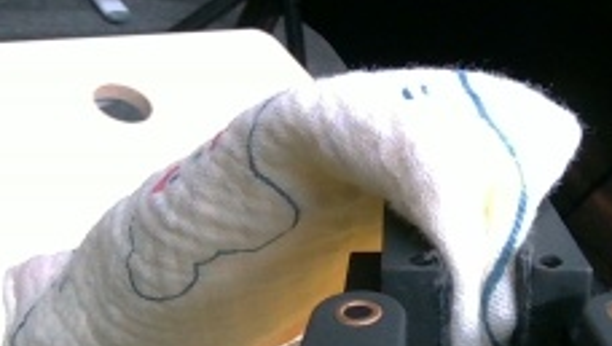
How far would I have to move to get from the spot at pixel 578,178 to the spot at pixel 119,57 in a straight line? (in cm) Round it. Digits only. 112
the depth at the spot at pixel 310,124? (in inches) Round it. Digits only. 4
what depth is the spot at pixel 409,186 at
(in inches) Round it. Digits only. 3
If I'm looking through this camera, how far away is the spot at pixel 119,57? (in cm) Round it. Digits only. 59
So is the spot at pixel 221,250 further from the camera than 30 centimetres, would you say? no
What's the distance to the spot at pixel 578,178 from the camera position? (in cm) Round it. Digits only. 133
